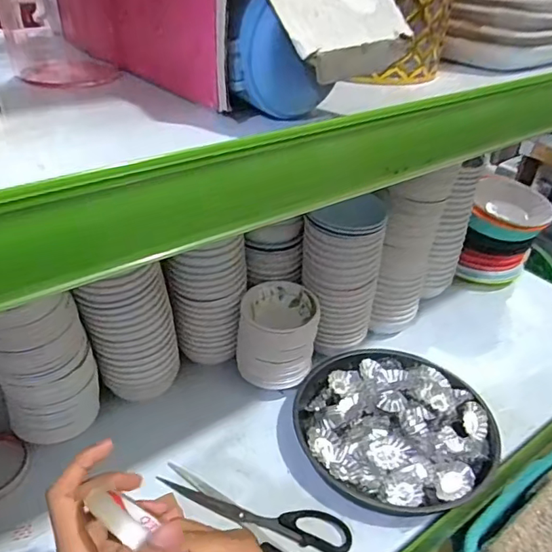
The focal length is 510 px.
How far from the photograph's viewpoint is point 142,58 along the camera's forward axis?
33.6cm

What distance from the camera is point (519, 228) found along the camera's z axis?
766 millimetres

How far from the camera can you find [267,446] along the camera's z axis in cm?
53.4

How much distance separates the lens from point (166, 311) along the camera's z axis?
0.55 meters

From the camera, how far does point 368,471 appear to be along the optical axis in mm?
487

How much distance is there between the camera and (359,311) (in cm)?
62.1

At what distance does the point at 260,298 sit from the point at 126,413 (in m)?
0.20

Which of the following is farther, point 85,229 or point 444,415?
point 444,415

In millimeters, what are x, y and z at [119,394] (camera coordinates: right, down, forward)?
(-174, 134, 553)

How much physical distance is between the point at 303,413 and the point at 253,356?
0.285ft

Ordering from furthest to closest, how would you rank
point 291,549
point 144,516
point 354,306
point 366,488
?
point 354,306 > point 366,488 > point 291,549 > point 144,516

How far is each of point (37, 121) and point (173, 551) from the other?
236 mm

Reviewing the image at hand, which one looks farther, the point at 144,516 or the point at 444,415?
the point at 444,415

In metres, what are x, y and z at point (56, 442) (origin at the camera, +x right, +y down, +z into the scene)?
(-0.221, 0.169, 0.495)

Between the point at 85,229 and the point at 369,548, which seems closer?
the point at 85,229

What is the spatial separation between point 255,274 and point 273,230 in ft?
0.19

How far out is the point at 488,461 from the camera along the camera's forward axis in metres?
0.50

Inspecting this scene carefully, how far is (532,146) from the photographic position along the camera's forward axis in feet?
7.14

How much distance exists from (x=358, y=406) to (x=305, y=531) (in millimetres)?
146

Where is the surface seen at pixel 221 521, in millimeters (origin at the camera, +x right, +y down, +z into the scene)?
(-51, 231, 451)

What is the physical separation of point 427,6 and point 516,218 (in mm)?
493

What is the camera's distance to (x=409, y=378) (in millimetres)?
567

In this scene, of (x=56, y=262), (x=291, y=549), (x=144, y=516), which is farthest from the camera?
(x=291, y=549)
